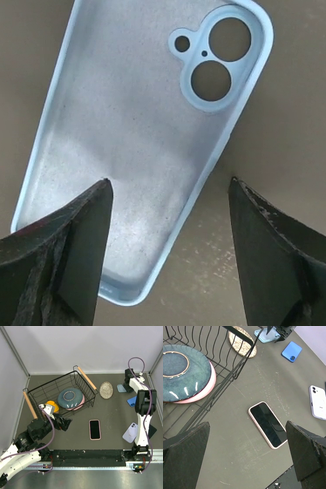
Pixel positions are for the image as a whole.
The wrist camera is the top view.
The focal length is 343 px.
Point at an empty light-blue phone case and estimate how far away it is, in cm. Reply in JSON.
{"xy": [136, 129], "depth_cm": 15.1}
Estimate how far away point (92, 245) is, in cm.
11.4
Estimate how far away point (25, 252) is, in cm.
7.4
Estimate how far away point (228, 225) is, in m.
0.157
